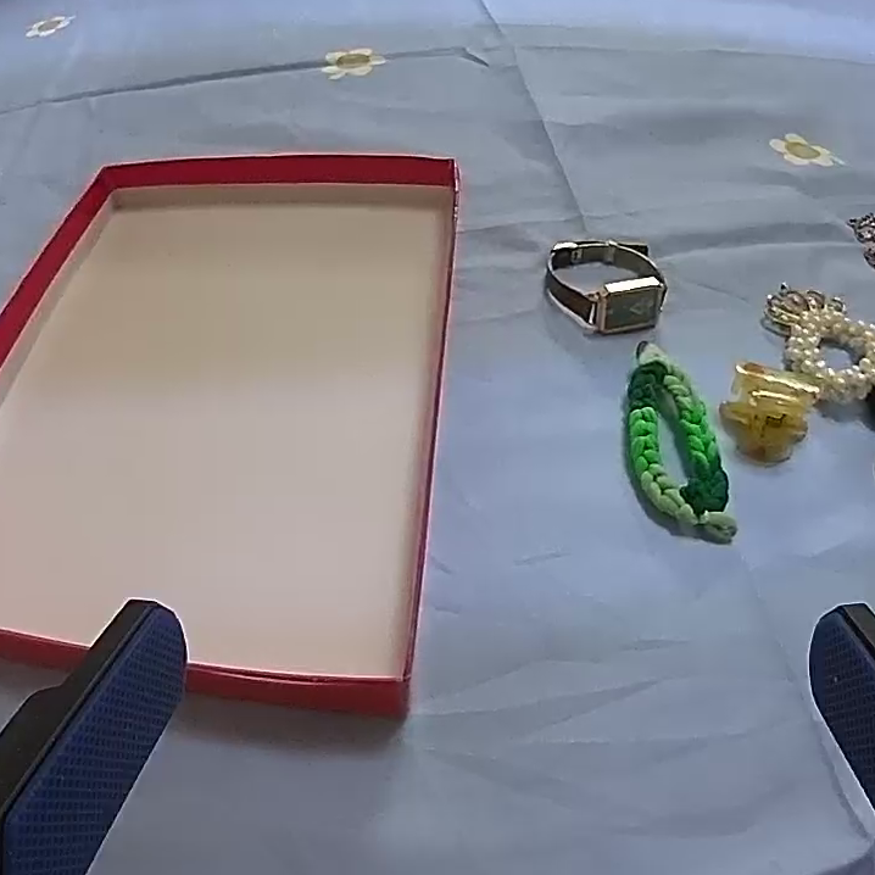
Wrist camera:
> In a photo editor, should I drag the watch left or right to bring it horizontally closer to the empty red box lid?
left
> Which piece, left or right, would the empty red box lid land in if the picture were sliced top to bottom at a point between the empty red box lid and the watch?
left
